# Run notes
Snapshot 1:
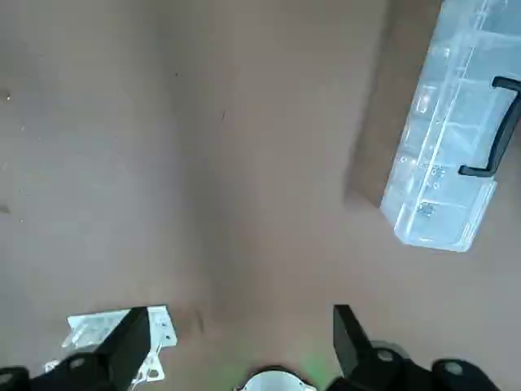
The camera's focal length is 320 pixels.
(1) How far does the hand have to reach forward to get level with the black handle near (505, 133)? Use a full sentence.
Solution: Ignoring sideways offset, the black handle near (505, 133) is ahead of the fingertips along the tool axis by 10.8 in.
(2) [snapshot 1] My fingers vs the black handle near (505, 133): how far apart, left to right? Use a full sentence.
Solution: The arm's lateral step to align the jaws with the black handle near (505, 133) is 13.0 in to the right.
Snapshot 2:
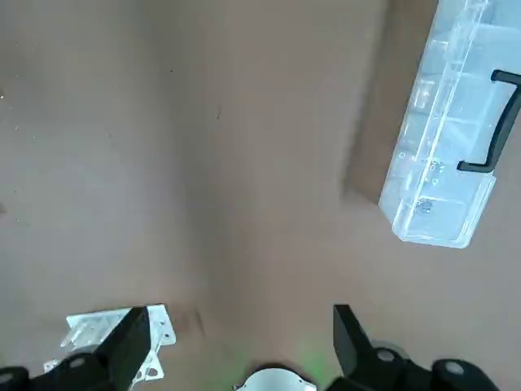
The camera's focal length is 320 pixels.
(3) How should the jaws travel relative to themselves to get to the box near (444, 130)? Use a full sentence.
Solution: The end effector reaches the box near (444, 130) with its fingertips after moving 10.3 in to the right, 4.4 in up and 11.5 in forward.
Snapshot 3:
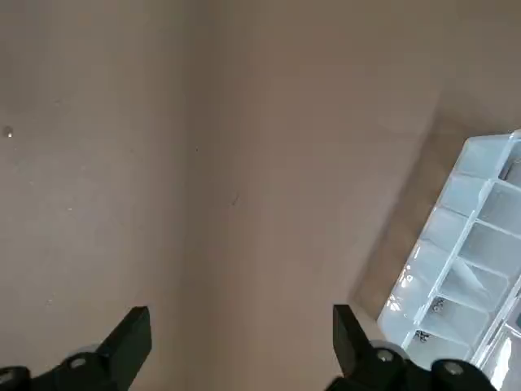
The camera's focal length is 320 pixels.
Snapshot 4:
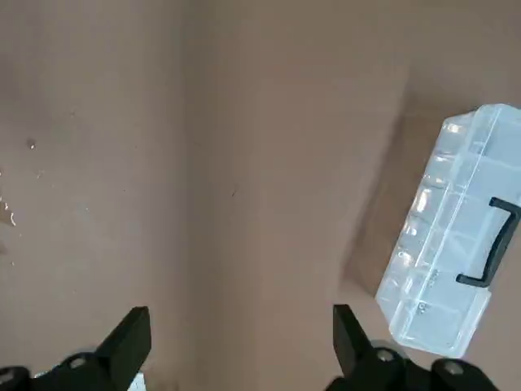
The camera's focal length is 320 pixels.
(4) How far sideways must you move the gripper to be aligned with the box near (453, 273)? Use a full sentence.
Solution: The left/right gap between the gripper fingers and the box near (453, 273) measures 11.5 in to the right.
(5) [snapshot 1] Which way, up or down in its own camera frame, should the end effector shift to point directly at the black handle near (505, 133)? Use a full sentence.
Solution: As shown by the wrist cam, the gripper reaches the black handle near (505, 133) in aim by moving up.
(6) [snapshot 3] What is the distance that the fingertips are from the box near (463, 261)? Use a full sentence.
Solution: The box near (463, 261) is located 15.9 in from the end effector's fingertips.
